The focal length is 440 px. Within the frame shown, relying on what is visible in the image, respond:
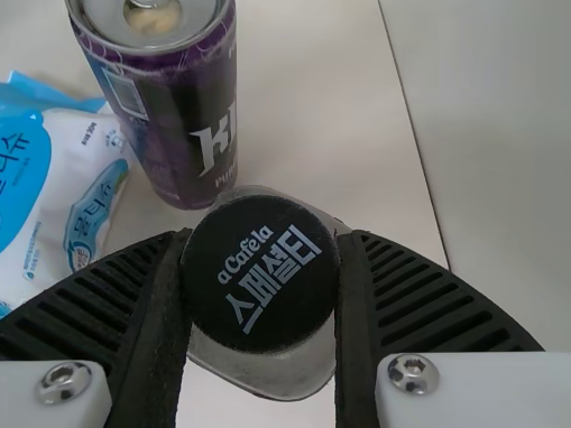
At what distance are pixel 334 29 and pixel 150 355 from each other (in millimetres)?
322

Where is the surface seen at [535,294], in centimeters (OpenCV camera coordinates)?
(12.7, 4.1, 21.9)

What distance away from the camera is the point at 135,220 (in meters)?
0.28

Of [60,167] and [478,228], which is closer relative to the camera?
[60,167]

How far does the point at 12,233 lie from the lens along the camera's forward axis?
8.44 inches

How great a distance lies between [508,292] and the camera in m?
0.24

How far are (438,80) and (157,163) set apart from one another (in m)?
0.19

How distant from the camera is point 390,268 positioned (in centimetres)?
9.9

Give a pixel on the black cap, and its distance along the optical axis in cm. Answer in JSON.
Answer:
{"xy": [259, 296], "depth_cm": 10.0}

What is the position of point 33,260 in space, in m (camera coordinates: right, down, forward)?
(-0.122, 0.023, 0.214)

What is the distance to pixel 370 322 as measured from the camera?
83 millimetres

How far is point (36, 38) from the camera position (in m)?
0.31

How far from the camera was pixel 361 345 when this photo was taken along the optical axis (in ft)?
0.25

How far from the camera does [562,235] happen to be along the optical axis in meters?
0.20

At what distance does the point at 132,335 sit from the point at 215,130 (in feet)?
0.44

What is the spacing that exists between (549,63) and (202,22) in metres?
0.15

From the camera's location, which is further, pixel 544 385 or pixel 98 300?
pixel 98 300

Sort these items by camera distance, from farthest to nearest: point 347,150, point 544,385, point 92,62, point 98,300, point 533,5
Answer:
point 347,150
point 533,5
point 92,62
point 98,300
point 544,385
